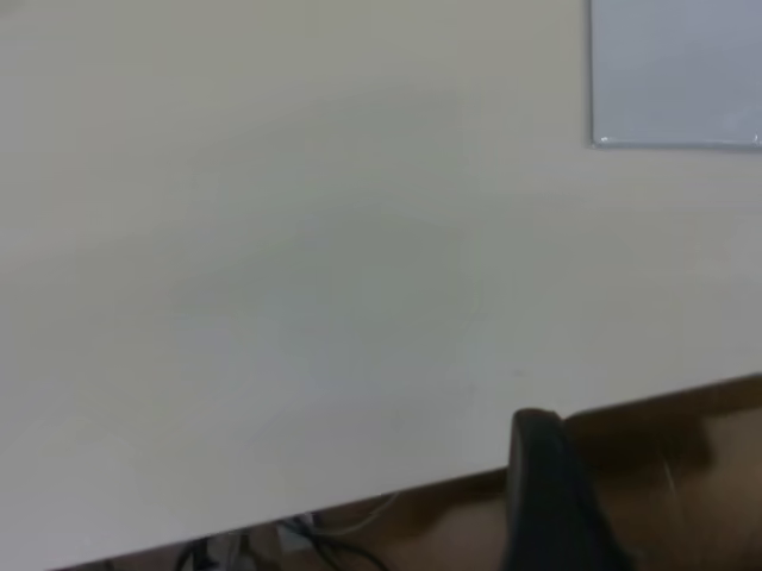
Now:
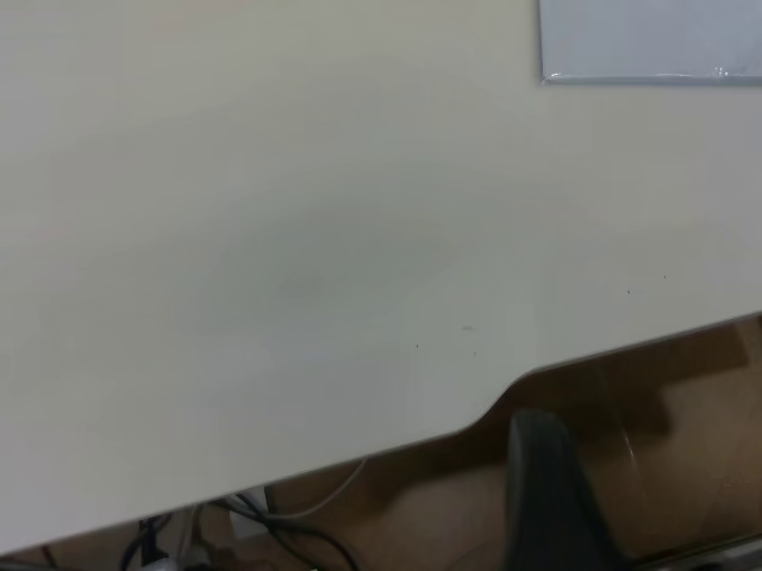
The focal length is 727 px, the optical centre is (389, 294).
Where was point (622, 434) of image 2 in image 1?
[662, 465]
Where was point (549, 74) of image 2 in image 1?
[599, 138]
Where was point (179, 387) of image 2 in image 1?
[258, 419]
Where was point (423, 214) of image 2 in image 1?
[480, 267]
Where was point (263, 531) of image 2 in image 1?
[308, 545]
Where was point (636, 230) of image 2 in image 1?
[679, 286]
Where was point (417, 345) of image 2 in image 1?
[472, 388]
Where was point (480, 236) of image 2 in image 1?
[532, 288]
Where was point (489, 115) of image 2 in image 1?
[543, 176]
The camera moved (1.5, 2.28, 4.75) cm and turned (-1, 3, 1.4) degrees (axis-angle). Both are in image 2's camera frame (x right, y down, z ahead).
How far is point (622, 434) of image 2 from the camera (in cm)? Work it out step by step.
In image 1: (662, 465)
Lens distortion: small
Without the rotation = (662, 465) rotated by (1, -3, -1.4) degrees = (622, 443)
Parallax in y = 443 - 434 = 9 px, too small to triangulate
Depth: about 132.0 cm
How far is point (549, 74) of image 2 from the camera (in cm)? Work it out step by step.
In image 1: (599, 138)
Lens distortion: small
Without the rotation = (599, 138) rotated by (1, -3, -1.4) degrees = (555, 122)
Parallax in y = 122 - 74 = 48 px
Pixels from centre = 122 - 294 = -172 px
Depth = (focal length * move down - pixels from centre * move ahead) / parallax = (727 * 2.28 - (-172) * 4.75) / 48 = (1657.56 - (-817)) / 48 = 2474.56 / 48 = 51.6 cm
